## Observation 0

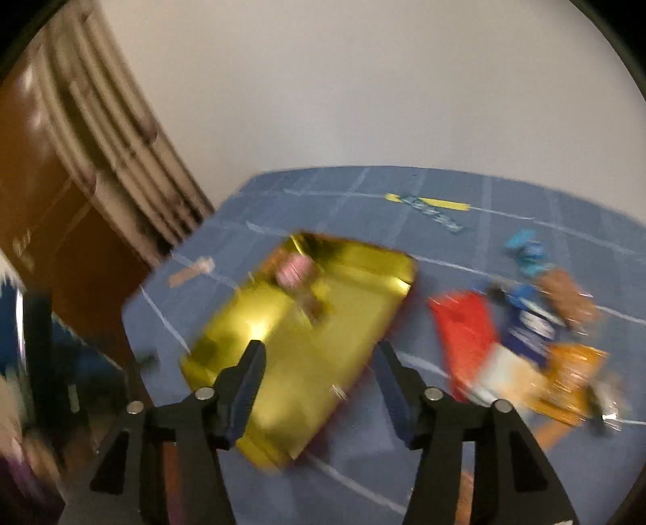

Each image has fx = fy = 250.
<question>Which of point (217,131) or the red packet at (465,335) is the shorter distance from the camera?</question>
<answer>The red packet at (465,335) is the nearer one.</answer>
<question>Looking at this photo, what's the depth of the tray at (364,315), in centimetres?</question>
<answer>25.9 cm.</answer>
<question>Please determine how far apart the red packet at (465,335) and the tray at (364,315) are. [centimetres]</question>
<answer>That's roughly 10.8 cm.</answer>
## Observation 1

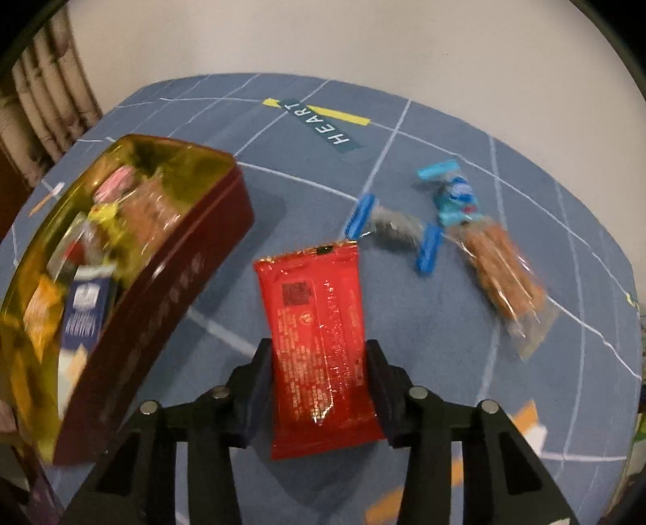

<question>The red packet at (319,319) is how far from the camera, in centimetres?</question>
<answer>It's 11.6 cm away.</answer>
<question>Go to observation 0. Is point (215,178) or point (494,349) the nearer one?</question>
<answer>The closer one is point (494,349).</answer>
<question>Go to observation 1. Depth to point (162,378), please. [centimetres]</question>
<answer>Around 11.7 cm.</answer>
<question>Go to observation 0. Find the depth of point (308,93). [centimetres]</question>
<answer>That's 41.4 cm.</answer>
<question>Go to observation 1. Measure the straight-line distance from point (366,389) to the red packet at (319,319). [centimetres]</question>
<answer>Around 4.0 cm.</answer>
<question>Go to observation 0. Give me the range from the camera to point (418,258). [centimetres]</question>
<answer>28.5 cm or so.</answer>
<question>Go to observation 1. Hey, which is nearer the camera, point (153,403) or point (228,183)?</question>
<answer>The nearer one is point (153,403).</answer>
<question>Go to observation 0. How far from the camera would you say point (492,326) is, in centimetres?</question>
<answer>It's roughly 18.3 cm from the lens.</answer>
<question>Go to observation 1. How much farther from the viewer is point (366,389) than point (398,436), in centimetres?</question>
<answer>Roughly 4.2 cm.</answer>
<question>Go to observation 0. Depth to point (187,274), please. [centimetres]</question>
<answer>46.0 cm, roughly.</answer>
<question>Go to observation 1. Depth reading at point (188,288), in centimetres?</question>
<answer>Maybe 12.7 cm.</answer>
